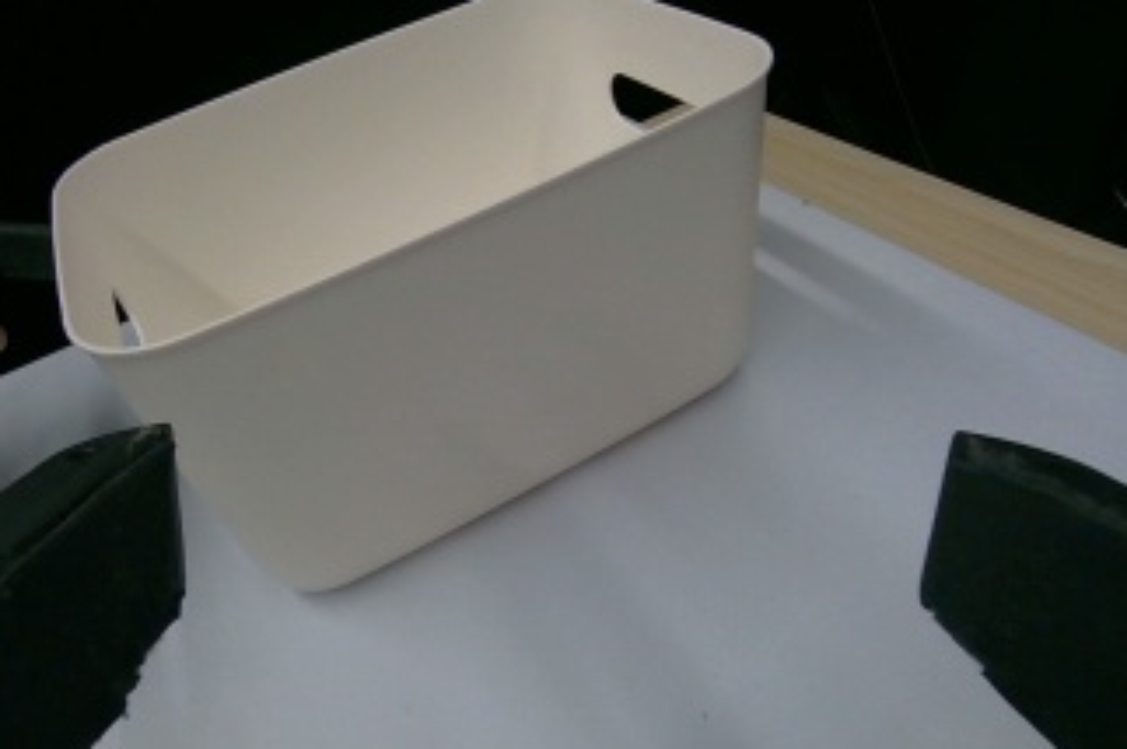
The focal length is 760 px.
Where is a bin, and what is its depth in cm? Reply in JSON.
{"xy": [407, 260], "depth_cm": 22.7}
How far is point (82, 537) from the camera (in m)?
0.062
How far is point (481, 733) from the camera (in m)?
0.264
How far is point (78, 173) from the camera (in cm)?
33.0
